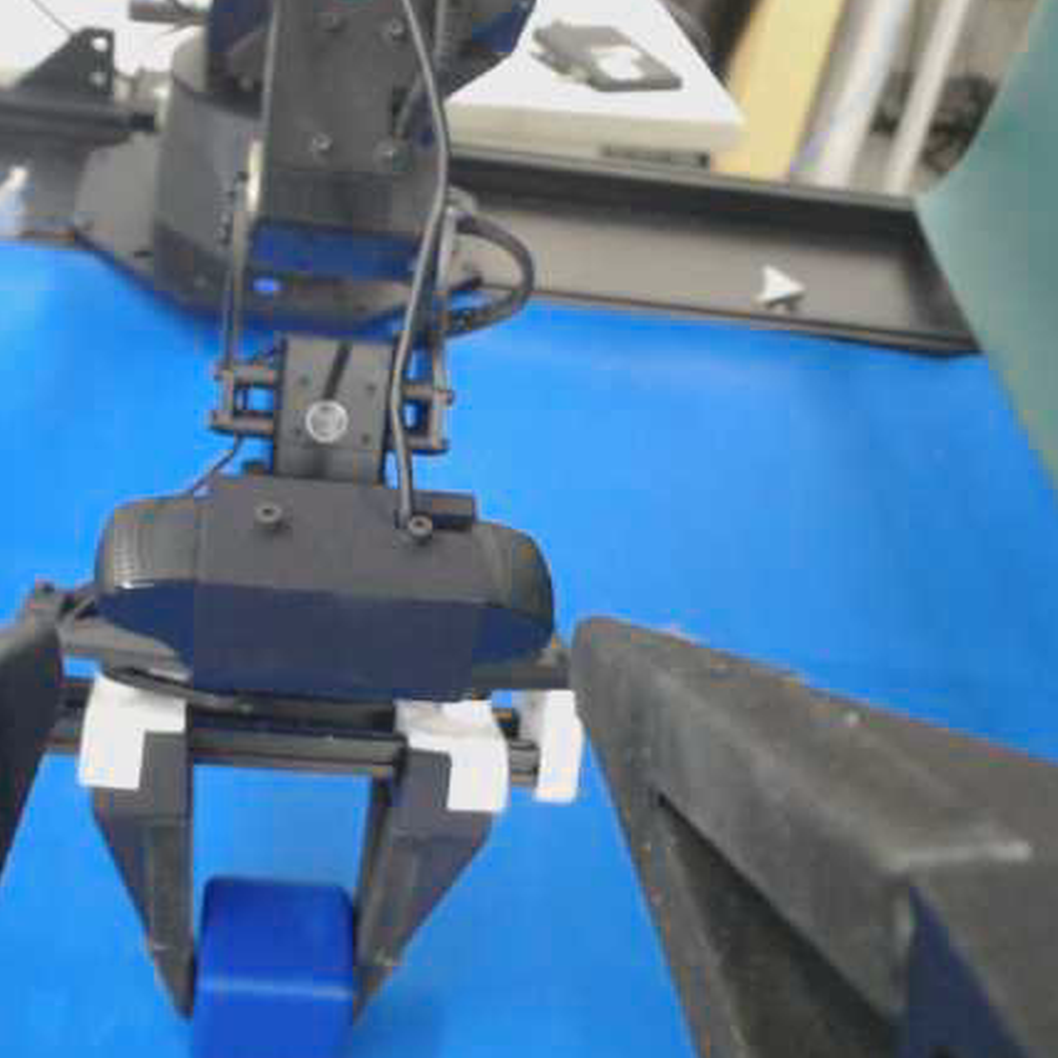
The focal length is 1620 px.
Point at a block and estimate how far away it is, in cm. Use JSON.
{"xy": [274, 979], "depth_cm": 41.0}
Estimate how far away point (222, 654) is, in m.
0.309
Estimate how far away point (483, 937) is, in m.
0.487
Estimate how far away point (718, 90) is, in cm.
119.5
